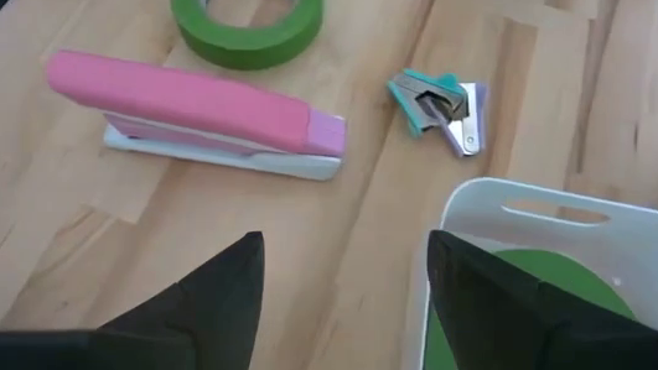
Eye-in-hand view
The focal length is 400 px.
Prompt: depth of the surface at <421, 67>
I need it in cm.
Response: About 32.8 cm.

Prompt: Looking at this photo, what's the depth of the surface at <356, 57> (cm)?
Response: About 32.6 cm.

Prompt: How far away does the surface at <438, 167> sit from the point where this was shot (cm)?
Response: About 29.8 cm.

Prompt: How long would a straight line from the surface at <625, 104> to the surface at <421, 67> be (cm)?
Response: About 16.7 cm.

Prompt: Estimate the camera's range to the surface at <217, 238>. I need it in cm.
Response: About 26.7 cm.

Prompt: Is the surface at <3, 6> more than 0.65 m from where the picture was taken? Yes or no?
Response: No.

